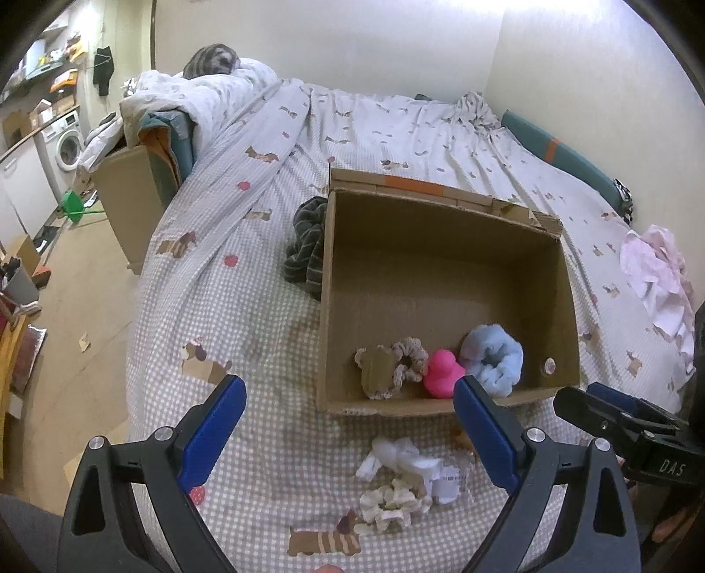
Prompt: Depth-wise, the open cardboard box at column 440, row 211 or the white crumpled cloth at column 390, row 454: which comes first?
Response: the white crumpled cloth

Prompt: Depth-wise, the beige scrunchie at column 407, row 359 or the cream scrunchie at column 388, row 503: which comes first?
Response: the cream scrunchie

Prompt: Depth-wise, the spot at column 416, row 355 or the piled duvet at column 198, row 97: which comes first?
Response: the spot at column 416, row 355

Prompt: Depth-wise, the pink rubber duck at column 443, row 368 or the dark striped cloth at column 308, row 246: which comes first?
Response: the pink rubber duck

Prompt: Depth-wise, the light blue fluffy scrunchie at column 495, row 357 or the spot at column 358, row 164: which comes first?
Response: the light blue fluffy scrunchie at column 495, row 357

Prompt: Depth-wise, the spot at column 434, row 93 or the spot at column 254, row 116: which comes first?
Response: the spot at column 254, row 116

